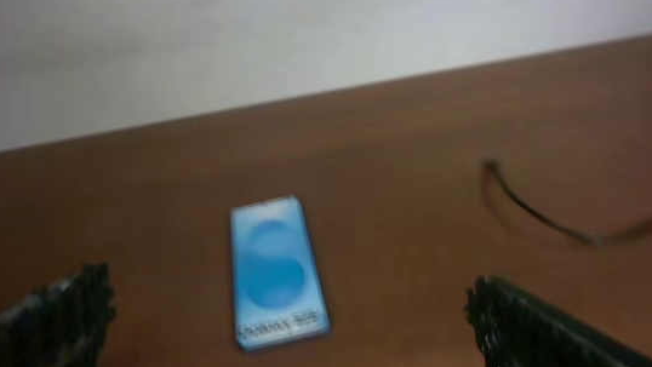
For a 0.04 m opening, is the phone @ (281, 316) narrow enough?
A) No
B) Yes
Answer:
A
